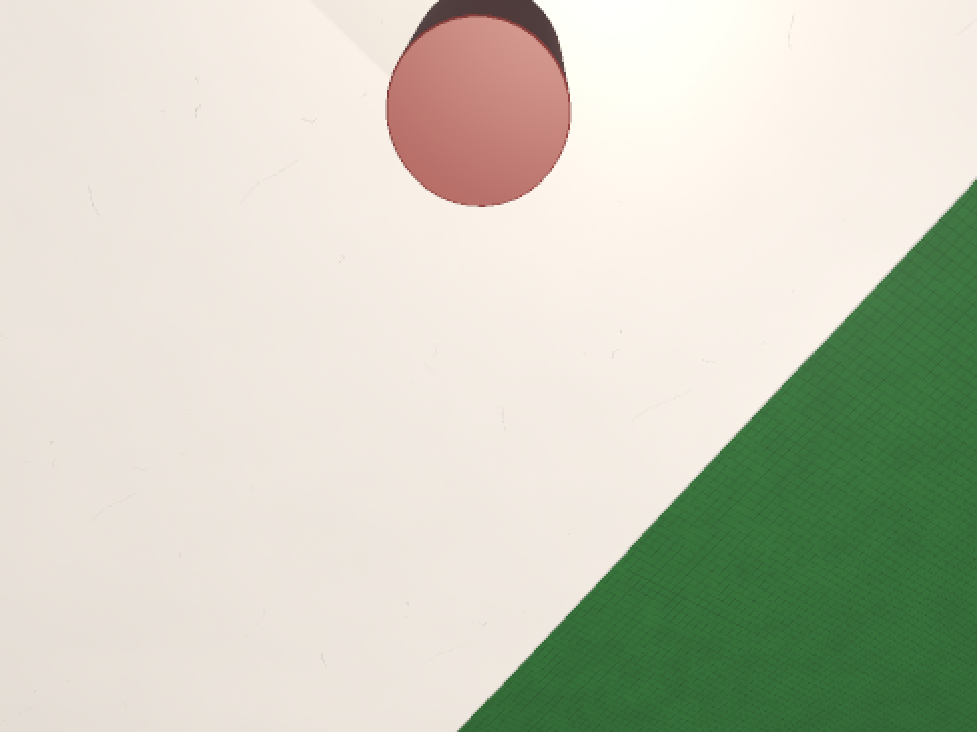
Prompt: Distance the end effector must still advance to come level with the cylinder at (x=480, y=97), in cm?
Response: 16.1

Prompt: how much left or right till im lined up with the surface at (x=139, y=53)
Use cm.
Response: 11.1 left

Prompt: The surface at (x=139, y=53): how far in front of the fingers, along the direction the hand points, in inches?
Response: 8.7

